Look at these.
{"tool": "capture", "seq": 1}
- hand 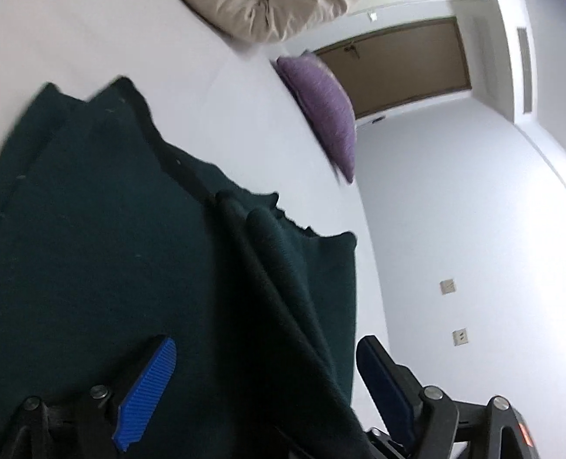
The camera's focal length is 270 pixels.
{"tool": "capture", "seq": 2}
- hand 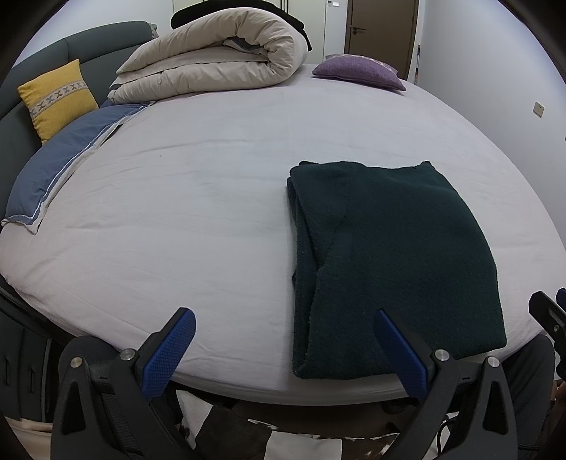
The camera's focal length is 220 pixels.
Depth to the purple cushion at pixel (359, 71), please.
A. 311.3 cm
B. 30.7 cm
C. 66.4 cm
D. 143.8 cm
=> C.
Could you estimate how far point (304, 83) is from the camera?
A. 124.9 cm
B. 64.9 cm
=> B.
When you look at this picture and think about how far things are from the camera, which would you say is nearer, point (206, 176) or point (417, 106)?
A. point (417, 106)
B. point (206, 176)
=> B.
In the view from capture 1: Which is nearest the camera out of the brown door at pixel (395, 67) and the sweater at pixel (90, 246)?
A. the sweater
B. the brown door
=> A.
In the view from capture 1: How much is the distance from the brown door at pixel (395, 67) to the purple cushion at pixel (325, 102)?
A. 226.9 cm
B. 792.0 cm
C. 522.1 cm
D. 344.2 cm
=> A.
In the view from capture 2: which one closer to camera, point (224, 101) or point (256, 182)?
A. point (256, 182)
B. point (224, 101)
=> A.
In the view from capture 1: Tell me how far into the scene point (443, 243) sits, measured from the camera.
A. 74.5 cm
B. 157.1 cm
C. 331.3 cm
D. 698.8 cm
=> B.
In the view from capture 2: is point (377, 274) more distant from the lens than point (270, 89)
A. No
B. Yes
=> A.
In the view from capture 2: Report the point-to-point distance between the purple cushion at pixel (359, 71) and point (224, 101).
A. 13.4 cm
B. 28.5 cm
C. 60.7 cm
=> C.
